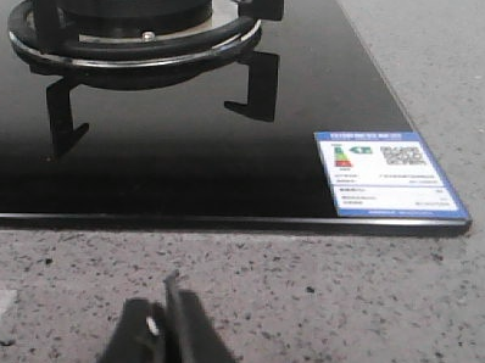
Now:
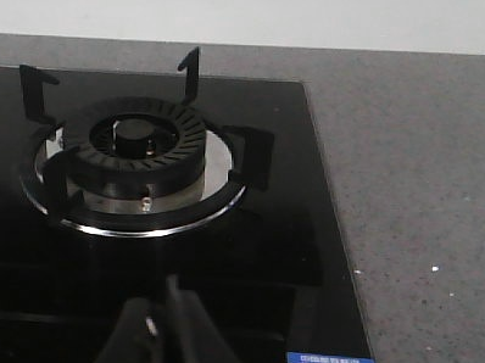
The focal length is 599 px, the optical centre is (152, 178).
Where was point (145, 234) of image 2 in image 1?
[149, 62]
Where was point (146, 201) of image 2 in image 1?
[148, 35]
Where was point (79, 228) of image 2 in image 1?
[75, 62]
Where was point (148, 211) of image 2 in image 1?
[150, 41]
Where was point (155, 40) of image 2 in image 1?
out of view
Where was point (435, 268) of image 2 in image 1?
[479, 77]
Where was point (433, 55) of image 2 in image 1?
out of view
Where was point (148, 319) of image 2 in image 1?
on the gripper
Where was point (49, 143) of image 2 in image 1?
hidden
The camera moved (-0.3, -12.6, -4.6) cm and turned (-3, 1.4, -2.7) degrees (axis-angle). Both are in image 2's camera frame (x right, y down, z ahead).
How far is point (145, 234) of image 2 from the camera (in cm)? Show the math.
In image 1: (149, 62)
Lens distortion: small
Without the rotation = (149, 62) rotated by (3, -1.4, 2.7) degrees = (141, 29)
Shift in y = 29 - 234 = -205 px
Pixels from centre = 29 - 178 = -149 px
Depth = (focal length * move down - pixels from centre * move ahead) / shift = (599 * (-12.6) - (-149) * (-4.6)) / (-205) = (-7547.4 - 685.4) / (-205) = -8232.8 / (-205) = 40.2 cm
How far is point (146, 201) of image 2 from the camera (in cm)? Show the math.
In image 1: (148, 35)
Lens distortion: small
Without the rotation = (148, 35) rotated by (3, -1.4, 2.7) degrees = (141, 1)
Shift in y = 1 - 201 = -200 px
Pixels from centre = 1 - 178 = -177 px
Depth = (focal length * move down - pixels from centre * move ahead) / shift = (599 * (-12.6) - (-177) * (-4.6)) / (-200) = (-7547.4 - 814.2) / (-200) = -8361.6 / (-200) = 41.8 cm
